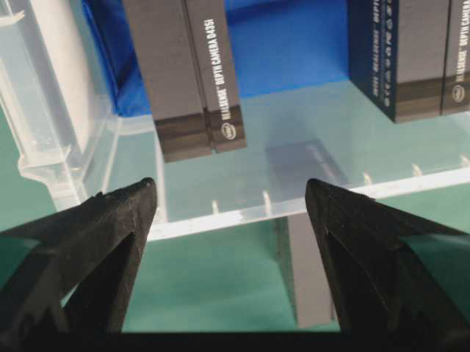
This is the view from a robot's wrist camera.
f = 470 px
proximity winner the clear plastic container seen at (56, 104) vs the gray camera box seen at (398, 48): The clear plastic container.
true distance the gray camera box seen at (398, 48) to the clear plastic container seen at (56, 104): 19.9 centimeters.
